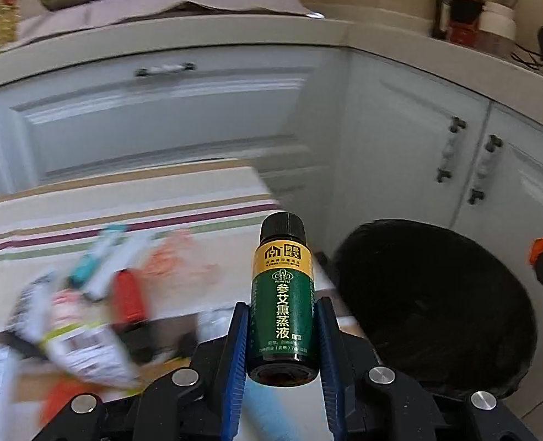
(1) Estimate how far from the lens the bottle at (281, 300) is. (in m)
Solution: 0.111 meters.
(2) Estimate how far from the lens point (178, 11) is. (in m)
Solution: 0.575 meters.
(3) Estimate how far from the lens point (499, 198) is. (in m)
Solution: 0.431 meters.
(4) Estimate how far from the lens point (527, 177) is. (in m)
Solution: 0.376 meters.
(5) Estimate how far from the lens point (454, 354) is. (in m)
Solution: 0.417 meters.
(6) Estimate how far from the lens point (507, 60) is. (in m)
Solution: 0.649 meters.
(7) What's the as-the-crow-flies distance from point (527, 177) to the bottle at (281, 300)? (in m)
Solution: 0.455 meters.
